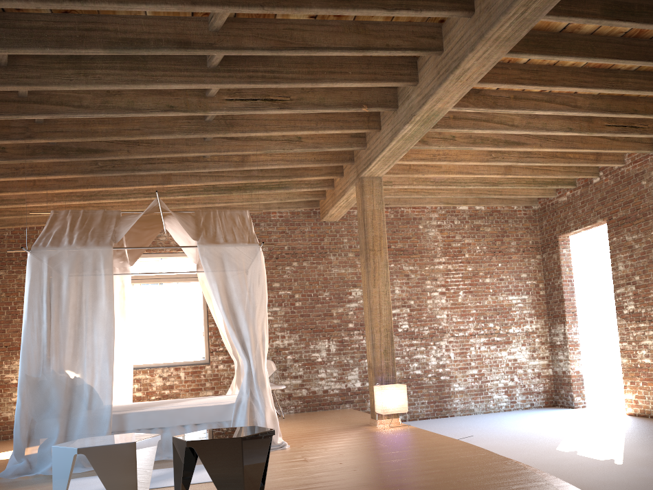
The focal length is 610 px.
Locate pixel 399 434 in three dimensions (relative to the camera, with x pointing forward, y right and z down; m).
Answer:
(6.35, 0.79, 2.04)

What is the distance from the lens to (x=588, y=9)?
4.88 metres

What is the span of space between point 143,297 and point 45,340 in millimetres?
3837

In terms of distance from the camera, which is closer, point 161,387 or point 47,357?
point 47,357

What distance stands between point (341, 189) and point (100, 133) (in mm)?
3501

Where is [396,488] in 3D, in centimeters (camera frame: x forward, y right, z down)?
(387, 47, 160)

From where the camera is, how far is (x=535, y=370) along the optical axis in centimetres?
1062

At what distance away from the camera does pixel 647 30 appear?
5.54m

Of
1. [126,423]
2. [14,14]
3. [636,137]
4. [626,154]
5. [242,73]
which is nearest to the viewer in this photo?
[14,14]

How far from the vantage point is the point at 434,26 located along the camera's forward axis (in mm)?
5231

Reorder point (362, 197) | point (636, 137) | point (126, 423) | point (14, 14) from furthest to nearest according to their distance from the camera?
point (636, 137) → point (362, 197) → point (126, 423) → point (14, 14)

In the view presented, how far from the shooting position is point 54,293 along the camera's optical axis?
584 cm

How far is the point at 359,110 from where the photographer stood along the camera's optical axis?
20.6ft

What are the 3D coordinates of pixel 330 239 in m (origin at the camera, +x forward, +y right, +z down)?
(10.27, 0.08, -0.09)

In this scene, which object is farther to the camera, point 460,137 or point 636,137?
point 636,137

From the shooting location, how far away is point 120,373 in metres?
7.58

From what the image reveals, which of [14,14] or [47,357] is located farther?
[47,357]

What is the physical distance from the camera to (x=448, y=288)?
1055cm

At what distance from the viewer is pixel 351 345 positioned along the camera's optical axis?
1000cm

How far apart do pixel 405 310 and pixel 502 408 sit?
8.08 ft

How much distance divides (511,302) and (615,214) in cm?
246

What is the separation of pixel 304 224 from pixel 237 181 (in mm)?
2197

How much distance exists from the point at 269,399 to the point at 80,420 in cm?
179
